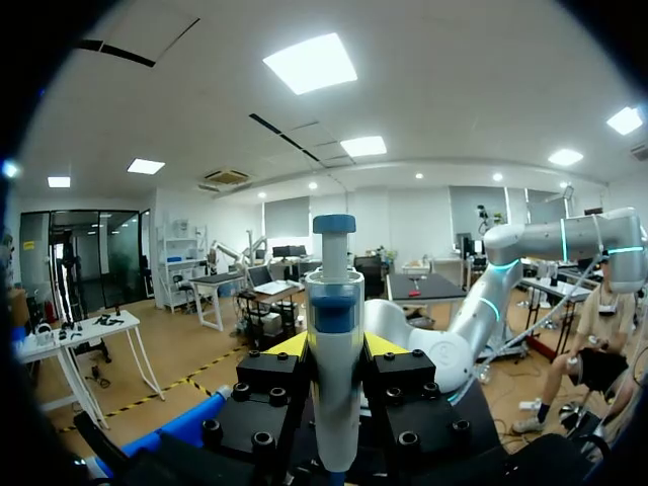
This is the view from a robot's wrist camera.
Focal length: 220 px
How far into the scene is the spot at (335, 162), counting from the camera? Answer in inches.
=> The depth is 141.4 in.
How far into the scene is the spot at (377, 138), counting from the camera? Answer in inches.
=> The depth is 100.4 in.
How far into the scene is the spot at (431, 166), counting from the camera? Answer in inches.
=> The depth is 133.8 in.
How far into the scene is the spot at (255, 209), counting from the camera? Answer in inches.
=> The depth is 243.1 in.
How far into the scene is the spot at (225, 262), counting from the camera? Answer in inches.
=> The depth is 194.9 in.
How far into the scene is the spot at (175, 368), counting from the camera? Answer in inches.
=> The depth is 62.3 in.
